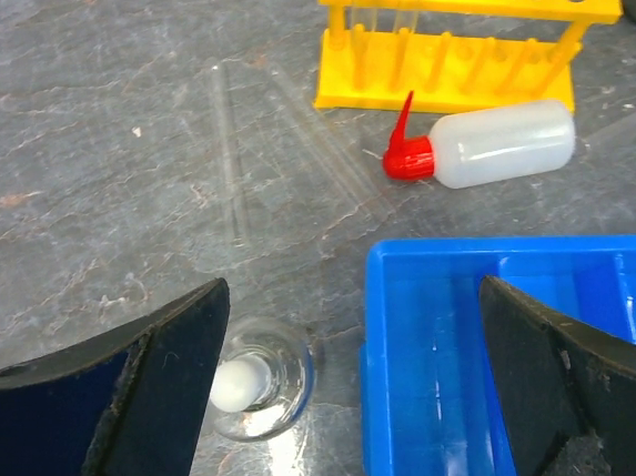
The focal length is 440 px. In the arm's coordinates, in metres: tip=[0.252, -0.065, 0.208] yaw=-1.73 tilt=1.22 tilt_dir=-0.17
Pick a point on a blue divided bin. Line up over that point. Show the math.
Blue divided bin: at (432, 416)
Spot straight below the gripper: (347, 343)
Gap right in the picture ≈ 0.061 m
Gap up in the picture ≈ -0.053 m
Picture right, in the arm's axes = (cos(yaw), sin(yaw)) = (cos(-1.73), sin(-1.73)) = (-0.159, -0.987)
Picture up, in the arm's axes = (-sin(yaw), cos(yaw)) = (0.987, -0.159)
Move = gap right * picture right + gap up * picture up = 0.061 * (-0.159, -0.987) + (-0.053) * (0.987, -0.159) = (-0.062, -0.052) m
Target = tip + move = (0.252, -0.065) + (-0.062, -0.052) = (0.190, -0.117) m
Distance to move = sqrt((-0.062)^2 + (-0.052)^2) = 0.081 m
Lined up before the move (within 0.02 m)? 0.081 >= 0.02, so no
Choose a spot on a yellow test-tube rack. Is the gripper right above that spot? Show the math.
Yellow test-tube rack: at (468, 74)
Spot straight below the gripper: (347, 343)
Gap right in the picture ≈ 0.102 m
Gap up in the picture ≈ 0.218 m
Picture right, in the arm's axes = (cos(yaw), sin(yaw)) = (cos(-1.73), sin(-1.73)) = (-0.159, -0.987)
Picture up, in the arm's axes = (-sin(yaw), cos(yaw)) = (0.987, -0.159)
Move = gap right * picture right + gap up * picture up = 0.102 * (-0.159, -0.987) + 0.218 * (0.987, -0.159) = (0.199, -0.135) m
Target = tip + move = (0.252, -0.065) + (0.199, -0.135) = (0.451, -0.200) m
Distance to move = sqrt(0.199^2 + (-0.135)^2) = 0.240 m
Lined up (within 0.02 m)? 0.240 >= 0.02, so no
